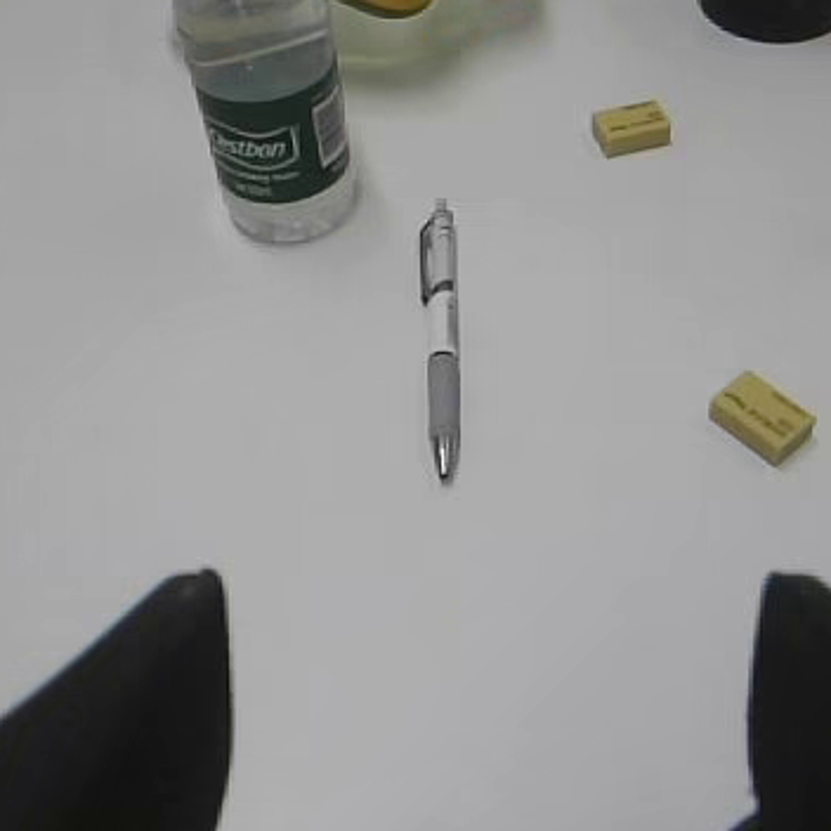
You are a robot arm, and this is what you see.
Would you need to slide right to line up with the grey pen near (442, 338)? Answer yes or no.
no
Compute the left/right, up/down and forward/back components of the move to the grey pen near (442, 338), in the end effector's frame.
1.2 cm to the left, then 9.0 cm down, then 32.8 cm forward
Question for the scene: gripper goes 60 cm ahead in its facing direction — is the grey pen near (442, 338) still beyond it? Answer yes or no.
no
